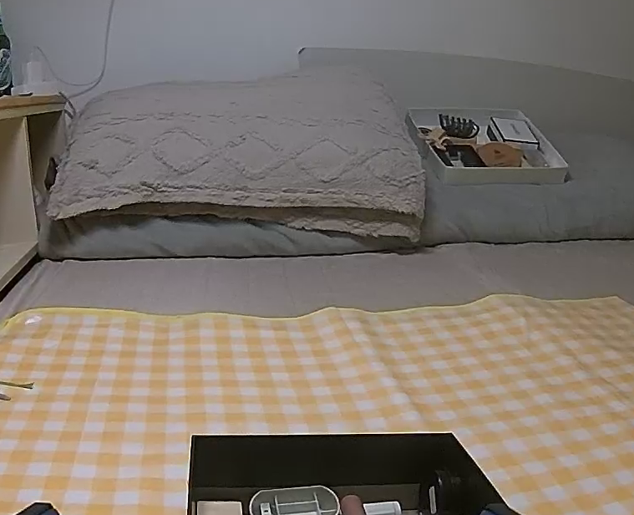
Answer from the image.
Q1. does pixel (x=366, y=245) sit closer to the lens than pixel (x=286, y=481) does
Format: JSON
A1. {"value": false}

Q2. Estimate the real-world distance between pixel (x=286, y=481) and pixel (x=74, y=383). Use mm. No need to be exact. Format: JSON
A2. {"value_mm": 307}

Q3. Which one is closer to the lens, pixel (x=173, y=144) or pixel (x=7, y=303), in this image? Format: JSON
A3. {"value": "pixel (x=7, y=303)"}

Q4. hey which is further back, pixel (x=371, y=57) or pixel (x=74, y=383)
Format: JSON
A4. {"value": "pixel (x=371, y=57)"}

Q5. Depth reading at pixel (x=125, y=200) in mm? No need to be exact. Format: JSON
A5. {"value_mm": 1078}

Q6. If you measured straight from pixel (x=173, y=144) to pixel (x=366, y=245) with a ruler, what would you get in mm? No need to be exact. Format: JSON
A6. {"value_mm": 414}

